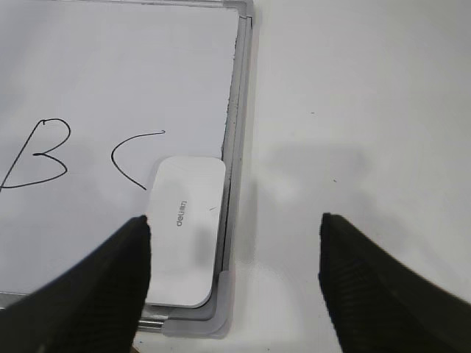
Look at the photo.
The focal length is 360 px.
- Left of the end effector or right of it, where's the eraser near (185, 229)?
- To reach the eraser near (185, 229), the hand has to go left.
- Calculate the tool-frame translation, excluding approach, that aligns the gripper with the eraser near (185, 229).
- The in-plane displacement from the gripper axis to the eraser near (185, 229) amounts to 0.036 meters to the left and 0.096 meters down.
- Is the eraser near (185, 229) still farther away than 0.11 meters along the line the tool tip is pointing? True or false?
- true
